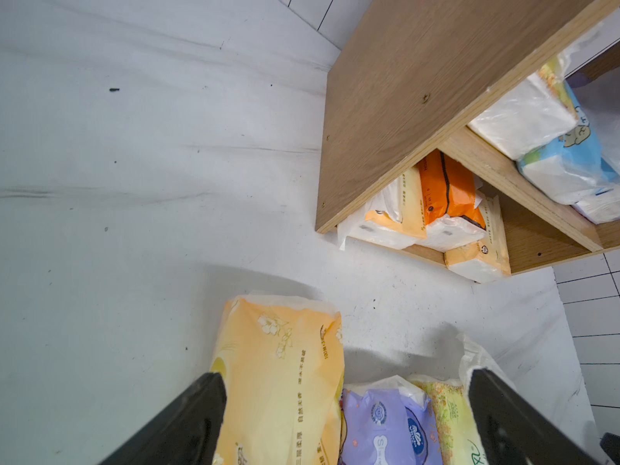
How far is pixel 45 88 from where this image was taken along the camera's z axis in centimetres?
22.1

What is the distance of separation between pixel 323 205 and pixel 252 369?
17.1cm

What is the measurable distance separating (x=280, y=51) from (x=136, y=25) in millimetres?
166

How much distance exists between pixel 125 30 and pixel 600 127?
1.518 feet

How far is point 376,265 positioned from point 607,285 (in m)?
0.69

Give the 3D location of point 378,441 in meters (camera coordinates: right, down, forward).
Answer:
(0.054, 0.154, 0.200)

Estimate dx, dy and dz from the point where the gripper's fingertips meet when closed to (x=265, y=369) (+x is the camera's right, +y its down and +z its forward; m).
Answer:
(-0.040, 0.037, 0.087)

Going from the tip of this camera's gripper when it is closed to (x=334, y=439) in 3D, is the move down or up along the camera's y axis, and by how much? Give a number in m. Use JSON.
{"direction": "down", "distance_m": 0.091}

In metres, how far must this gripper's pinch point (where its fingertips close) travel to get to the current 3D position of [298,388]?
0.11

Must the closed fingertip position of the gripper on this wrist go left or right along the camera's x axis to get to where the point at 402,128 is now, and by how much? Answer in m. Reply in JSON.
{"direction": "right", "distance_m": 0.063}

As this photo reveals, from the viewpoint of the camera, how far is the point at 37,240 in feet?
0.62

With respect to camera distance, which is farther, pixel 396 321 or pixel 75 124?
pixel 396 321

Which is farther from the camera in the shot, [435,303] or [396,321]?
[435,303]

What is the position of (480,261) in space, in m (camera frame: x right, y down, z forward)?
(0.231, 0.036, 0.330)

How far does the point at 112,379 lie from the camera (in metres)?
0.18

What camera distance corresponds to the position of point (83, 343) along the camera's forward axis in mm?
182

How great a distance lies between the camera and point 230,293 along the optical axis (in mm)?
233

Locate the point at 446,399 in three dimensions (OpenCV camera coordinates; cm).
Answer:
(13.7, 15.5, 24.6)

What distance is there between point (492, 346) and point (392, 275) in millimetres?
222

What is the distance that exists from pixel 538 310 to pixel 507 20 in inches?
23.30

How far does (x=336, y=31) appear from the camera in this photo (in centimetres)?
45.3

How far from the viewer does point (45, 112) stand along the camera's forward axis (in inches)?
8.50

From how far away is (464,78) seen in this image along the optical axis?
15.4cm

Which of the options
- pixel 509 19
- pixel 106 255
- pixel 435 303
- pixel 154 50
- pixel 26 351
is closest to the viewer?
pixel 509 19

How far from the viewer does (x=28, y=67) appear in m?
0.22

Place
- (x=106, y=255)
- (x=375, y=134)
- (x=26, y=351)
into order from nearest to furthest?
(x=26, y=351), (x=106, y=255), (x=375, y=134)

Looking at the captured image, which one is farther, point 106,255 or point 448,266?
point 448,266
